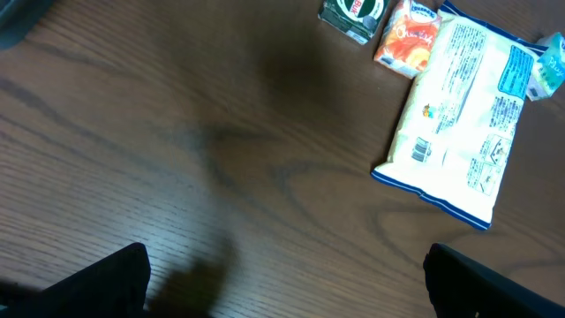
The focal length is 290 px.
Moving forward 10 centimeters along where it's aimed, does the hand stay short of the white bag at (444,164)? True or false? true
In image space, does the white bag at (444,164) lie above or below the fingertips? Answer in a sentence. The white bag at (444,164) appears above the fingertips in the frame.
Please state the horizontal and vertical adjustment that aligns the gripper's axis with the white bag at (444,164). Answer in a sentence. The gripper should go 16.5 centimeters right and 6.1 centimeters down.
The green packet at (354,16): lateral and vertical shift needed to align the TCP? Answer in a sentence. Move 7.2 centimeters right and 7.6 centimeters up.
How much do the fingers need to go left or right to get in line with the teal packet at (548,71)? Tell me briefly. 32.0 centimeters right or so.
